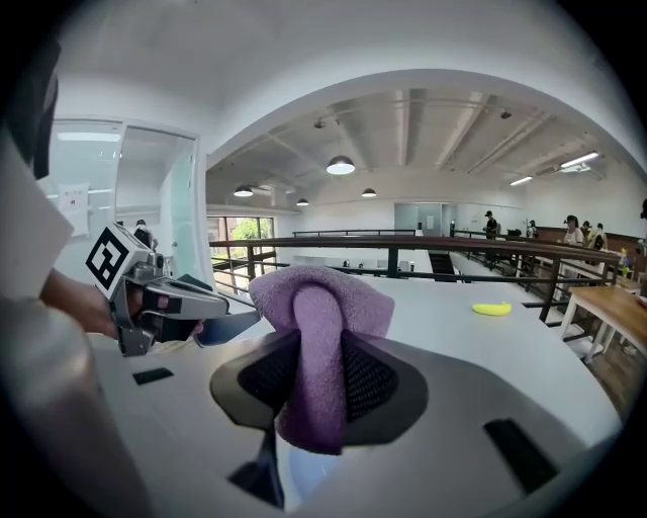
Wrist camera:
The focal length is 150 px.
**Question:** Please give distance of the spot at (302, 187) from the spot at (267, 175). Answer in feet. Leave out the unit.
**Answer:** 6

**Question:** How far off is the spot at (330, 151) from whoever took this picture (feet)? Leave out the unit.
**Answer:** 14

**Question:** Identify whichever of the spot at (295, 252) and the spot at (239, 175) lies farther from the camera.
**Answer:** spot at (295, 252)

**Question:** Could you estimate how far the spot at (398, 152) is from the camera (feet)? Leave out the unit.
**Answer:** 15

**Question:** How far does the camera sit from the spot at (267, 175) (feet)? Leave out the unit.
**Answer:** 18

